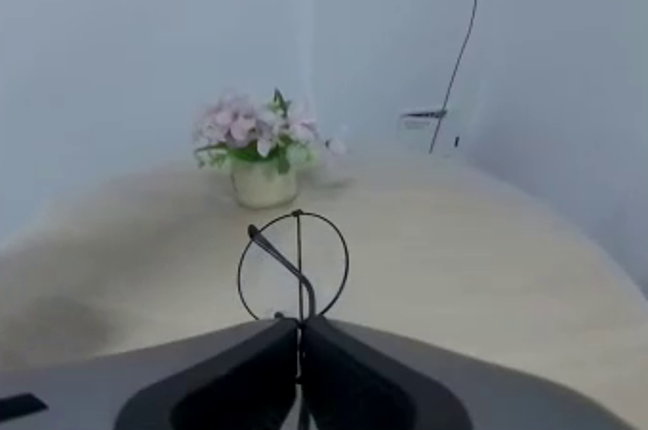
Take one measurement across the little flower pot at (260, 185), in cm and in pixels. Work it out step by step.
Real size ≈ 10.4 cm
Edge pixels: (233, 184), (298, 184)
Apparent size = 298 - 233 = 65 px
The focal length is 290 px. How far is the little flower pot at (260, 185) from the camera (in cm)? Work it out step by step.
Depth = focal length * real size / apparent size = 290 * 10.4 / 65 = 46.4 cm
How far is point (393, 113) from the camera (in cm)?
112.8
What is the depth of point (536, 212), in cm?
43.3
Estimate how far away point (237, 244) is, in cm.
38.5
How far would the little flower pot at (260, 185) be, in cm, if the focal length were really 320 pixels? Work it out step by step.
Depth = focal length * real size / apparent size = 320 * 10.4 / 65 = 51.2 cm
